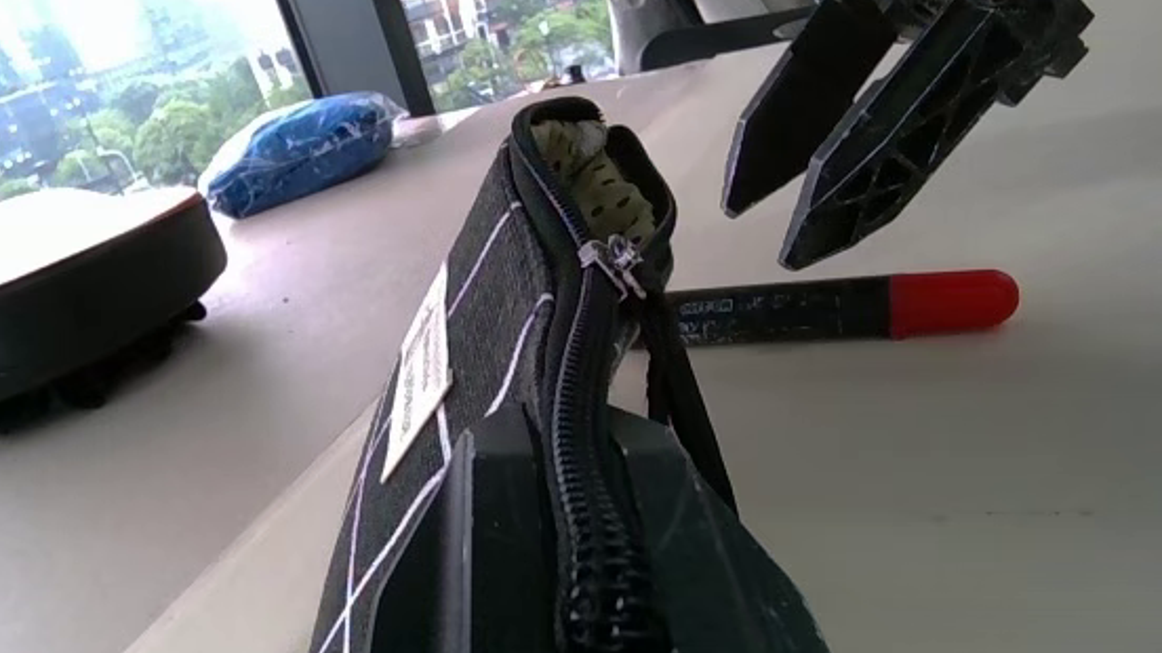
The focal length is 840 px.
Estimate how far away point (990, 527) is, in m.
0.171
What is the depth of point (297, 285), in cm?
45.6
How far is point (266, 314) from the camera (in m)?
0.430
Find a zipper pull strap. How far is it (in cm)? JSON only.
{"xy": [611, 255], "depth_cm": 11.0}
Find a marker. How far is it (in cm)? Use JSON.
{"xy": [897, 308], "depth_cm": 22.7}
